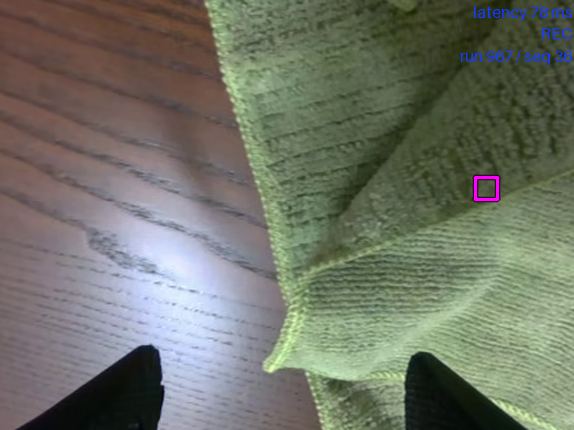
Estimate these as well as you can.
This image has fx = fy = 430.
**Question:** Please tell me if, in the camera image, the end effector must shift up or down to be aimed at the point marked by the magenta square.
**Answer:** up

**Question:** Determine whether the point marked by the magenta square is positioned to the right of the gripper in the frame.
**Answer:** yes

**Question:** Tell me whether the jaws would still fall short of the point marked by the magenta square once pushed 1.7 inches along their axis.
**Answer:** no

